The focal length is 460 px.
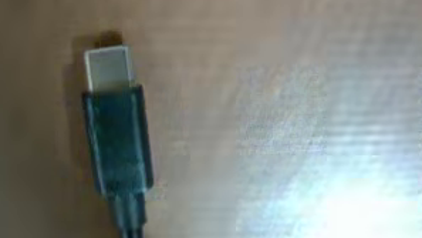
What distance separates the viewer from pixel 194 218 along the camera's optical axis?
0.304 feet

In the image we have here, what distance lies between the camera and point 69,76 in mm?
78

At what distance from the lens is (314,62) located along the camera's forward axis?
0.086m

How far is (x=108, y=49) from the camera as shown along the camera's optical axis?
0.076 meters

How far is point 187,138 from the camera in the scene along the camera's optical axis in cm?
8.6

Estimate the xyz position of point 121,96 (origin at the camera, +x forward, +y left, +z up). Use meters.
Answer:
(0.077, 0.015, 0.004)

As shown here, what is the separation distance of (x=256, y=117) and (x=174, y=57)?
19mm

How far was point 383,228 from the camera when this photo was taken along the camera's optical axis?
100 mm

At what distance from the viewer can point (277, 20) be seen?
82mm

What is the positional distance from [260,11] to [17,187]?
2.16 inches

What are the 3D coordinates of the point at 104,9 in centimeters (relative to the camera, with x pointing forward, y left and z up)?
(7.6, 1.8, 1.8)

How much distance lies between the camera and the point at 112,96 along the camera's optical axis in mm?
77

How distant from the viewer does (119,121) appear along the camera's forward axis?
0.256ft

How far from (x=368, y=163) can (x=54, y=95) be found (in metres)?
0.061

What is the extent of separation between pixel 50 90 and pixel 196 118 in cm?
2.7

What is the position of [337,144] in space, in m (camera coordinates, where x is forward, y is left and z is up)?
(0.092, -0.023, -0.005)

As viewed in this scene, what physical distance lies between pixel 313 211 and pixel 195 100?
0.112ft
